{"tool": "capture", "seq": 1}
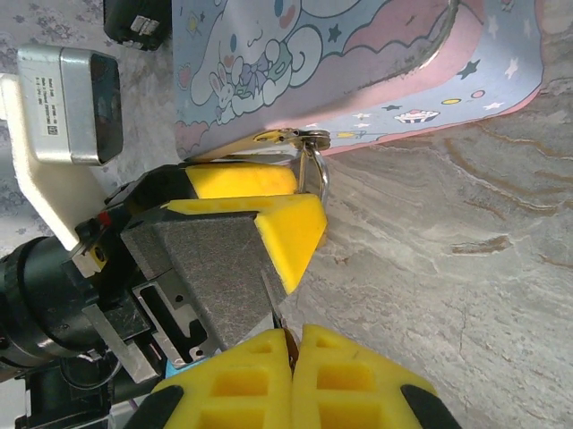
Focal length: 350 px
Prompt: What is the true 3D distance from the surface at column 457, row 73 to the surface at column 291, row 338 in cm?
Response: 8.3 cm

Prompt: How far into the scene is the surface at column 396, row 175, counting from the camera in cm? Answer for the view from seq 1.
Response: 18.0 cm

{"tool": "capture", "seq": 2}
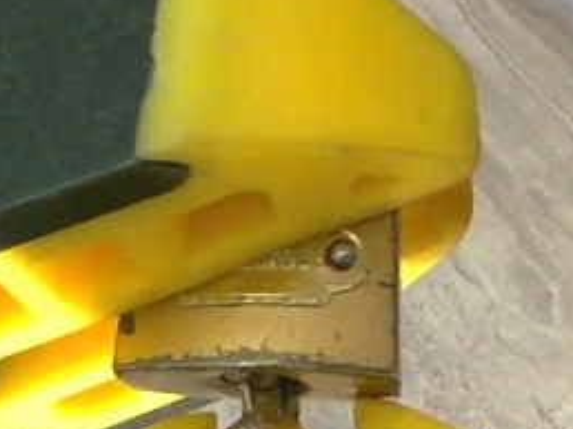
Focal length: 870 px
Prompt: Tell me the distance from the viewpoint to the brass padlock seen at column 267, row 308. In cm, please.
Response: 9.0 cm

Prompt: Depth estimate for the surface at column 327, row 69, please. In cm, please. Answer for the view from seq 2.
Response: 8.1 cm

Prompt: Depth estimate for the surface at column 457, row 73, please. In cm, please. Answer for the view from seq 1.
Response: 9.5 cm

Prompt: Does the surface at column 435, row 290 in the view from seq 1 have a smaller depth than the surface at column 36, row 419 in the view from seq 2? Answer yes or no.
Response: No

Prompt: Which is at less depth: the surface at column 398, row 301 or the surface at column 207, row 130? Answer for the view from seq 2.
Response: The surface at column 207, row 130

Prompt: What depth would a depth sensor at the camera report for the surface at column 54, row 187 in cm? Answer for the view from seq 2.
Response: 6.9 cm

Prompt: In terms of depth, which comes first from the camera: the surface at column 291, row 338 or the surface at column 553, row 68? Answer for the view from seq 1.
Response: The surface at column 291, row 338

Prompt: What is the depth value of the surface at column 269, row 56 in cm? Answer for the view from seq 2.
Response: 7.7 cm

